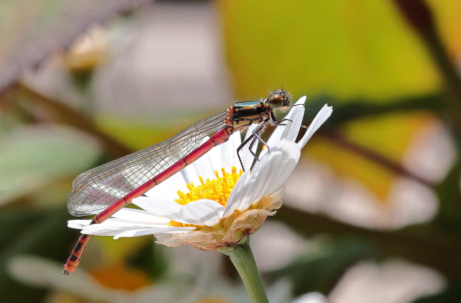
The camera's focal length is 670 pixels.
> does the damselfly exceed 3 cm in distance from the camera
yes
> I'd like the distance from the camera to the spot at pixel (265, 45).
11 cm
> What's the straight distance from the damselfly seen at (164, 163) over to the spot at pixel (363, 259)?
3 cm
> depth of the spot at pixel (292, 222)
10 cm
